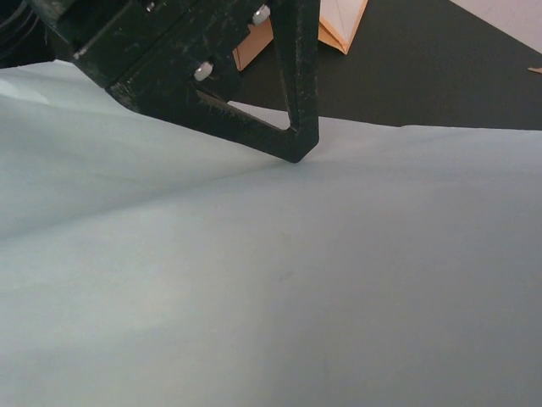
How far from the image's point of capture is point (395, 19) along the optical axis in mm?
388

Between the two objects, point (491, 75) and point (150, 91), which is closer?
point (150, 91)

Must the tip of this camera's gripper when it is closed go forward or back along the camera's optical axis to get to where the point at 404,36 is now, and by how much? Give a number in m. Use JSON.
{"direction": "forward", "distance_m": 0.282}

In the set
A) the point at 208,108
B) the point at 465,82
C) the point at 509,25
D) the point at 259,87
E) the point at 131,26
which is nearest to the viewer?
the point at 131,26

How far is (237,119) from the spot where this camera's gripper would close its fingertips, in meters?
0.063

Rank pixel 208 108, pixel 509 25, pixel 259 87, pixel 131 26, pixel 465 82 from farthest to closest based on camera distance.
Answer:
1. pixel 509 25
2. pixel 465 82
3. pixel 259 87
4. pixel 208 108
5. pixel 131 26

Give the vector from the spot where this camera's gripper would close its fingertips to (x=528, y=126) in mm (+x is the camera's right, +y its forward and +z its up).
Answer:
(276, 254, 116)

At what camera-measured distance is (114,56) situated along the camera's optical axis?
76 mm

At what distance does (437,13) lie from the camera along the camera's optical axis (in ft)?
1.327

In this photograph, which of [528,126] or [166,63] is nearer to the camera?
[166,63]

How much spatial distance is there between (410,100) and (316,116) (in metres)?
0.255

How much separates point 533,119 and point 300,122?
363mm

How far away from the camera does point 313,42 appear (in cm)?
10.7

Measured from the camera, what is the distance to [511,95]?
0.366 metres

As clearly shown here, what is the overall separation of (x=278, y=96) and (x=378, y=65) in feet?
0.407

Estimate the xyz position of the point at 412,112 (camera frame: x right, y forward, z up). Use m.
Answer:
(0.146, 0.333, 0.093)

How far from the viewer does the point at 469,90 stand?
0.359 metres

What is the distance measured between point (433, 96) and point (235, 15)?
32.6cm

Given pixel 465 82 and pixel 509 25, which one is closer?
pixel 465 82

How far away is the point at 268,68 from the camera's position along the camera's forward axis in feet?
1.072

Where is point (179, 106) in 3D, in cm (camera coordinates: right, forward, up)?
(-2.4, 9.1, 2.7)

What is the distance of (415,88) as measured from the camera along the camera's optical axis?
34.7 centimetres

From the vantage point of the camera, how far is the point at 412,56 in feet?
1.203

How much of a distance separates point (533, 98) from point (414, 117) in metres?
0.160

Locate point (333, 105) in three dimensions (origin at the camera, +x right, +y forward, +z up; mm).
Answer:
(64, 321, 96)

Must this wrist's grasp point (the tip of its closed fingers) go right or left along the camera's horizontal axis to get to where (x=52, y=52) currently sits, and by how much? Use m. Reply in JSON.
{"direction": "left", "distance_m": 0.145}

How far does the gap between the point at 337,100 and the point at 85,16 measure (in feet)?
0.916
